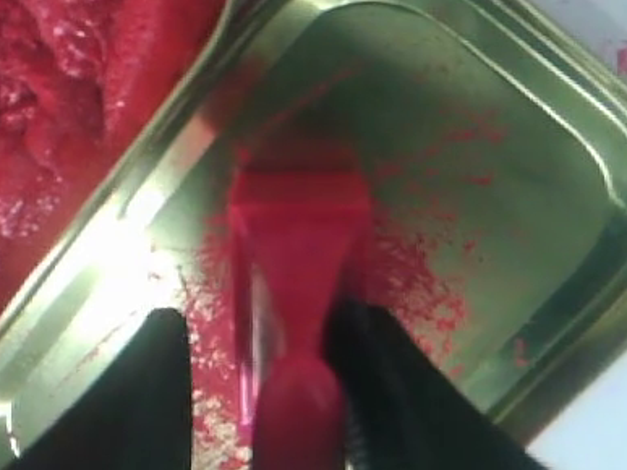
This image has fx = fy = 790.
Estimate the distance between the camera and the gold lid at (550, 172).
It's roughly 0.138 m from the lens.

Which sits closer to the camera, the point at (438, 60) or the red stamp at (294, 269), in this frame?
The red stamp at (294, 269) is the nearer one.

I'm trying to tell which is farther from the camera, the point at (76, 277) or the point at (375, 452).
I'd go with the point at (76, 277).

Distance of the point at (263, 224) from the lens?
Depth: 0.114 m.

